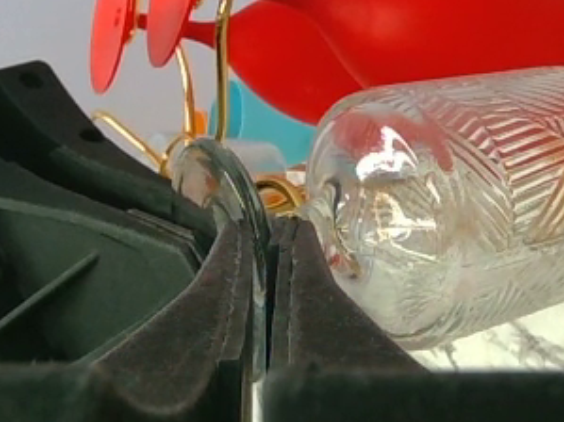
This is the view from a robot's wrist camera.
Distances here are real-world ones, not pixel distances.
How much distance lies between pixel 461,387 and pixel 425,321, point to point? A rough figure will do. -> about 6 inches
Tell me by how much pixel 402,2 is farther from the camera than pixel 68,196. A rough figure will do. -> about 3 inches
From the camera's point of view, is pixel 359,31 or pixel 425,321 farther away? -> pixel 359,31
I'm checking: pixel 287,125 further than 50 inches from the camera? (yes/no) -> no
What's the distance to pixel 493,29 from the camera position? A rough figure will do. -> about 11 inches
Estimate the true distance between pixel 402,2 and pixel 68,196. A rough figure will do. -> about 6 inches
